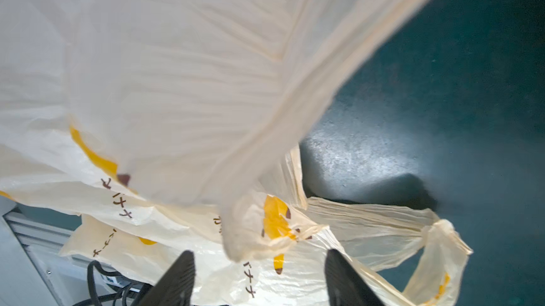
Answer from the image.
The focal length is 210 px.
- In the approach direction, what's the distance between the fingertips and the plastic bag at (277, 286)? No need to be exact.
- 2 inches
- Is the pointing axis of your fingers within 2 inches of the plastic bag at (277, 286)? Write 1 for yes and 0 for no.
- 0
